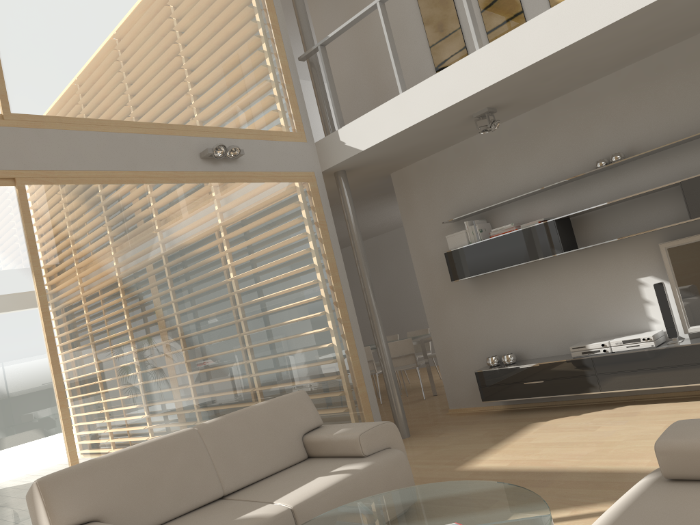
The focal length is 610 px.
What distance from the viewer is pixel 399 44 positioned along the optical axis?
6497 millimetres

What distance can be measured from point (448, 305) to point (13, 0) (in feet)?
15.2

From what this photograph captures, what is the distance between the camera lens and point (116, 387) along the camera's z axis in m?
4.10

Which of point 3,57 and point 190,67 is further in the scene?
point 190,67

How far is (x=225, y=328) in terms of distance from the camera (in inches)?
189

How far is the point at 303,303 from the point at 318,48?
249 centimetres

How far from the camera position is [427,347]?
30.8ft

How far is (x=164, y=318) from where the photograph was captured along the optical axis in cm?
446

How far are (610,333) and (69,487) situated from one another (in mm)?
4310

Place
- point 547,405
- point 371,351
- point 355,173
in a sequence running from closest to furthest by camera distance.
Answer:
point 547,405 → point 355,173 → point 371,351

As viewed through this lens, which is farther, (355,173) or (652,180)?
(355,173)

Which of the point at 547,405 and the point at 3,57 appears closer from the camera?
the point at 3,57

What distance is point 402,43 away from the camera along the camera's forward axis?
6466mm

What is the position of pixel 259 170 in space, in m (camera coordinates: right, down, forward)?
(-0.81, -0.82, 5.41)

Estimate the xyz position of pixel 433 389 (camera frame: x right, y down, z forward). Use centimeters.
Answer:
(109, 167, 796)

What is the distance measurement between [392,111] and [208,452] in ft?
10.5

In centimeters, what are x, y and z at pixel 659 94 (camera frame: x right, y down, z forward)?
(244, -133, 479)

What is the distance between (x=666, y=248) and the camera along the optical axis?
4783 millimetres

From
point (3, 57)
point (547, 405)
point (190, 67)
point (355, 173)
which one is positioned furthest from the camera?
point (355, 173)

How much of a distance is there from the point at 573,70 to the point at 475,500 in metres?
3.50

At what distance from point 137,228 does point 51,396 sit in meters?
1.31

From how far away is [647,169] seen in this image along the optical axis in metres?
4.90

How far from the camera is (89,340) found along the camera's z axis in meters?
4.05
